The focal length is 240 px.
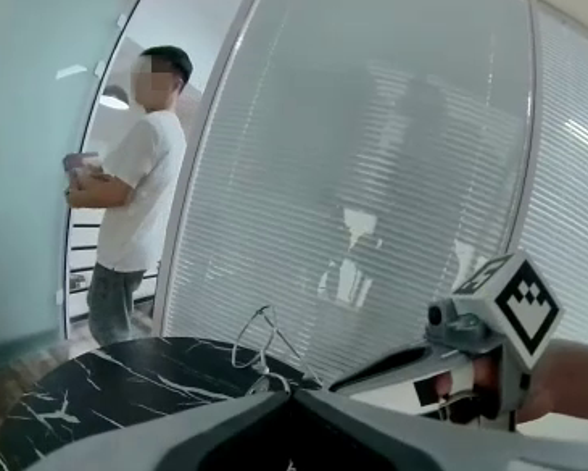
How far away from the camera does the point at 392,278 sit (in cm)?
70.0

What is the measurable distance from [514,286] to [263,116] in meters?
0.864

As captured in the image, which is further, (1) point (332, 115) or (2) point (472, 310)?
(1) point (332, 115)

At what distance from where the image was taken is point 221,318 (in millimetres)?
836

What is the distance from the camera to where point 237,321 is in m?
0.819

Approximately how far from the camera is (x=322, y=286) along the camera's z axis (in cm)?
75.1

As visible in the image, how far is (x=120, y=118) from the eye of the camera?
6.059 ft

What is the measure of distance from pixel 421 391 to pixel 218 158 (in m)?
0.901

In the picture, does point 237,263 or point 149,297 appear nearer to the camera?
point 237,263

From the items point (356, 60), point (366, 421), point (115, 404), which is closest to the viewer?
point (366, 421)

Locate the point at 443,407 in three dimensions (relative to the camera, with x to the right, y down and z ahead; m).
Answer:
(0.111, 0.121, 0.133)

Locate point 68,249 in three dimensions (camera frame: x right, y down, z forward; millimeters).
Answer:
(-1412, 33, 1201)

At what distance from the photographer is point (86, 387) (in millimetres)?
362

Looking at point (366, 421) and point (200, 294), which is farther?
point (200, 294)

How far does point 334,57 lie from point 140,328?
7.149 feet

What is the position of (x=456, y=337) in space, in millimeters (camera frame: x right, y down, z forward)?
(130, 77, 161)

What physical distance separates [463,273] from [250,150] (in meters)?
0.794

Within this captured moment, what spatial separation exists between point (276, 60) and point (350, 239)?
0.706 meters

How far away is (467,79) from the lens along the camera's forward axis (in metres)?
0.660

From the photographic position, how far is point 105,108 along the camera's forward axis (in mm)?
1686

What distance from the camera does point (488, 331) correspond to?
0.140 meters

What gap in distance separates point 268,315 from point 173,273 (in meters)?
0.424

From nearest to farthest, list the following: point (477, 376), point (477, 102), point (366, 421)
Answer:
point (366, 421) < point (477, 376) < point (477, 102)
